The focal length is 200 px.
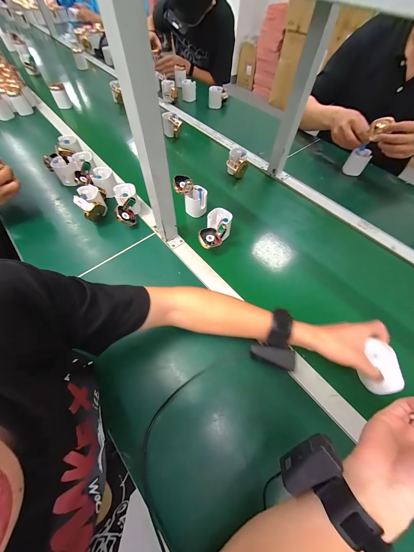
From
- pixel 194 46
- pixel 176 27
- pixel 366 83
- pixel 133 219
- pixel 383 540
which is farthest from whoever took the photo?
pixel 194 46

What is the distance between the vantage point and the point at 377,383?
12.40 inches

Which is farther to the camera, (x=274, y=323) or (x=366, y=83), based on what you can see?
(x=366, y=83)

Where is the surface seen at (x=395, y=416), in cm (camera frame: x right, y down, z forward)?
(23.7, 17.6, 25.5)

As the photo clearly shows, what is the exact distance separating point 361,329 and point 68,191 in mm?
1433

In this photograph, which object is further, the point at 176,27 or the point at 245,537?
the point at 176,27

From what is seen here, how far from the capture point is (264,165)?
0.72 metres

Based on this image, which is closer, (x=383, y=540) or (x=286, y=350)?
(x=383, y=540)

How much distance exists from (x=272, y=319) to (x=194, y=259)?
25.0 centimetres

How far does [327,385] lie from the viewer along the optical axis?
0.38 m

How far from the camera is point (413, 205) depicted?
2.237ft

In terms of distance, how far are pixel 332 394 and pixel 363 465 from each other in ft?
0.53

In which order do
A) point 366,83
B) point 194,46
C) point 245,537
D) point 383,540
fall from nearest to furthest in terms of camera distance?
point 383,540, point 245,537, point 366,83, point 194,46

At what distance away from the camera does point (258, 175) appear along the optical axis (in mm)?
706

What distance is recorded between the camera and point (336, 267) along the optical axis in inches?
22.86

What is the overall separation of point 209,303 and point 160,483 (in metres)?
0.29

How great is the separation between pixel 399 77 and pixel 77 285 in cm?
111.7

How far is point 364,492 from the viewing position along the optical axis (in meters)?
0.20

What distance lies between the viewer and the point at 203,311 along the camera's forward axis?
1.097ft

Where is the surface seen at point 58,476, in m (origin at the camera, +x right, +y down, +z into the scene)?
(-0.141, 0.190, 0.192)

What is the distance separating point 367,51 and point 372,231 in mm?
642

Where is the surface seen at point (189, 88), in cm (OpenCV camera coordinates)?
(-8.5, -90.5, 98.1)

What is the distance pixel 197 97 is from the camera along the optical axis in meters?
0.99
